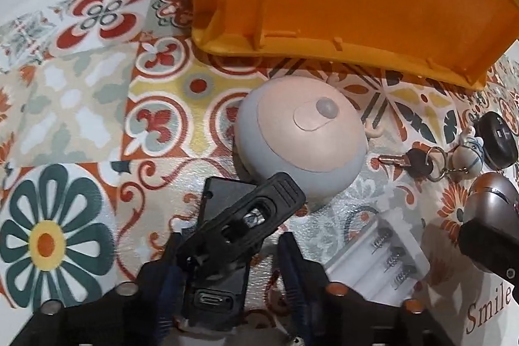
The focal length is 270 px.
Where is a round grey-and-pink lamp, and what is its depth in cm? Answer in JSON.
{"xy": [301, 142], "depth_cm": 11.6}
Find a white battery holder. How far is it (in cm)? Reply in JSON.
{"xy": [382, 255], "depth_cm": 12.2}
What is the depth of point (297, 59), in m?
0.175
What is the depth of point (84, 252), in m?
0.124
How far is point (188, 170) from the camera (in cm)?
14.2
